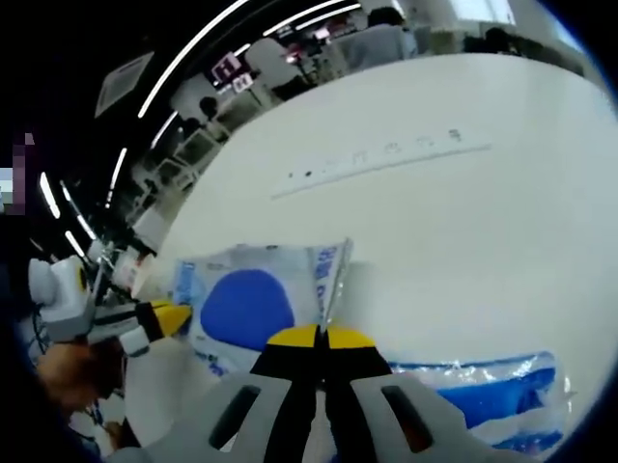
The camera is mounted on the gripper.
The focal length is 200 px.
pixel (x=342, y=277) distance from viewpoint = 5.0 inches
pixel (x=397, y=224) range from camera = 6.4 inches
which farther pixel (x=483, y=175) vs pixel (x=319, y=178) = pixel (x=319, y=178)
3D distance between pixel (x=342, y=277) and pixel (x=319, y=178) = 6.3 inches
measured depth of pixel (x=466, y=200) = 5.5 inches
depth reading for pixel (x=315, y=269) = 5.6 inches
